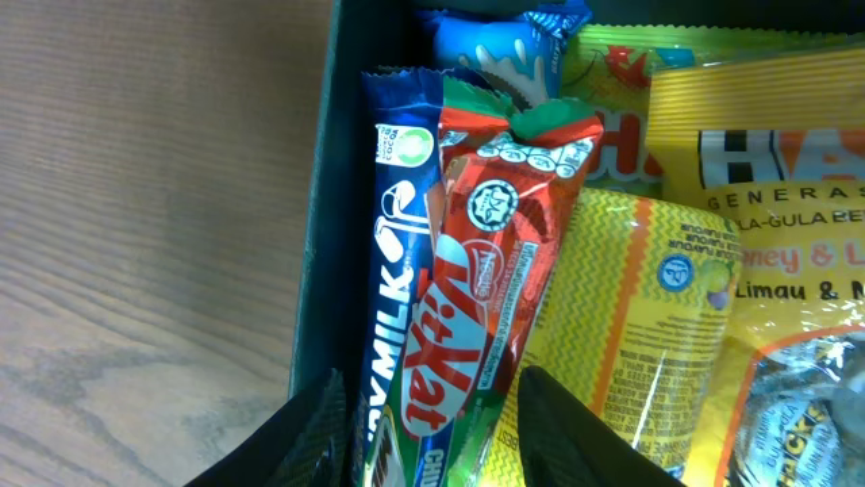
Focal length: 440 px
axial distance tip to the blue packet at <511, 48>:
63 mm
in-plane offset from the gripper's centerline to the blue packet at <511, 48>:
23 mm to the right and 70 mm up
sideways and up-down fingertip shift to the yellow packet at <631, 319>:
41 mm to the right and 21 mm up
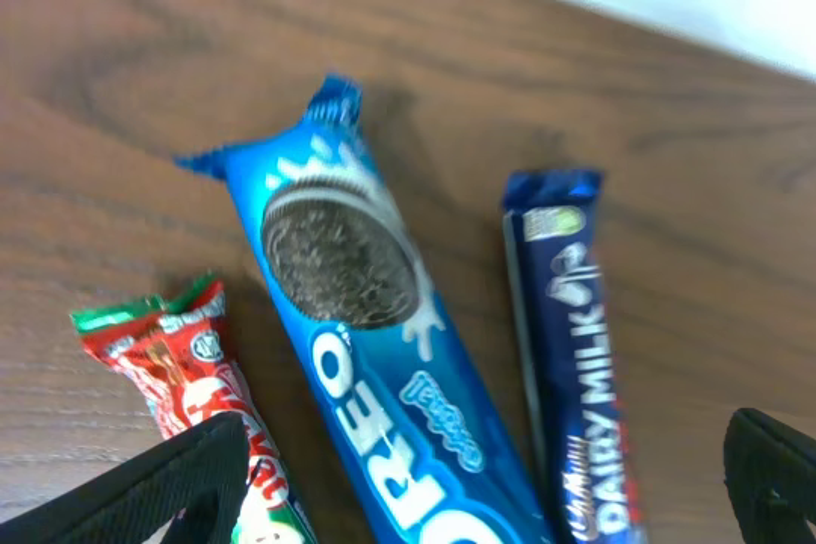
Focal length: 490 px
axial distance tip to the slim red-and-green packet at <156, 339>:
45 mm
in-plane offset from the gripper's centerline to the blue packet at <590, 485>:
36 mm to the right and 59 mm down
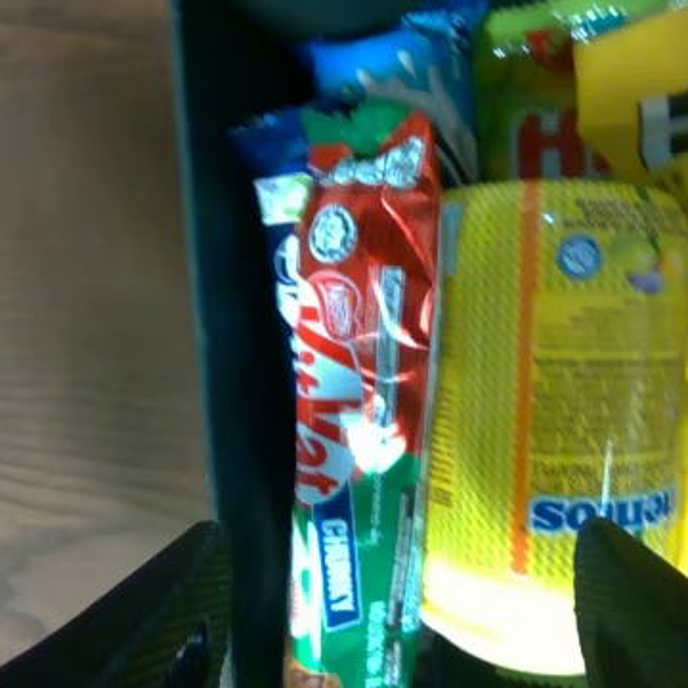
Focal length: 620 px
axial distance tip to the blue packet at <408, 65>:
90 mm
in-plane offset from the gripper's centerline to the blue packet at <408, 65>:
2 mm to the right and 70 mm up
